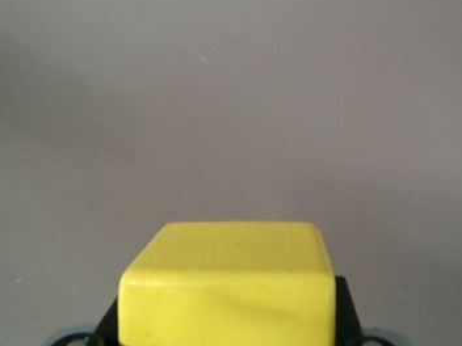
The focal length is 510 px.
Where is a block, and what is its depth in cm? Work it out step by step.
Pixel: (226, 303)
Edge pixels: (118, 326), (334, 326)
Apparent size = 334 - 118 = 216 px
Physical size ≈ 5.1 cm
Depth = focal length × physical size / apparent size = 510 × 5.1 / 216 = 12.0 cm
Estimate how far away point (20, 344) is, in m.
0.46
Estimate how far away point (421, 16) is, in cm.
38.7
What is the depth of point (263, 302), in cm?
11.8
